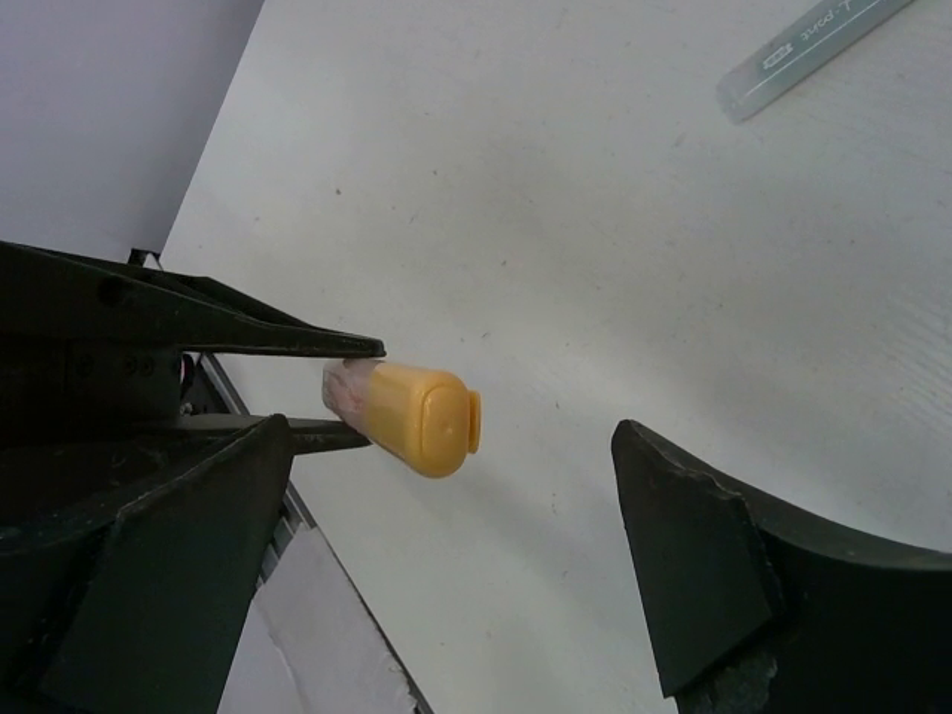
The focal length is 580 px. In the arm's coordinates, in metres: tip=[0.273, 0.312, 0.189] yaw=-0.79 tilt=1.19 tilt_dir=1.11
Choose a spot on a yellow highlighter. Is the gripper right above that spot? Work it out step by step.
Yellow highlighter: at (418, 412)
Where the gripper would land: (451, 430)
Offset right in the picture: about 0.011 m (measured parallel to the ground, though from here the point appears left of the landing spot)
Offset up in the picture: about 0.002 m
Picture right, in the arm's axes = (cos(yaw), sin(yaw)) = (cos(-0.79), sin(-0.79)) = (0.704, -0.710)
Picture up, in the arm's axes = (-sin(yaw), cos(yaw)) = (0.710, 0.704)
Move = offset right * picture right + offset up * picture up = 0.011 * (0.704, -0.710) + 0.002 * (0.710, 0.704) = (0.009, -0.006) m
Target = tip + move = (0.273, 0.312) + (0.009, -0.006) = (0.282, 0.306) m
Distance to move = sqrt(0.009^2 + (-0.006)^2) = 0.011 m
Lined up (within 0.02 m)? 0.011 < 0.02, so yes
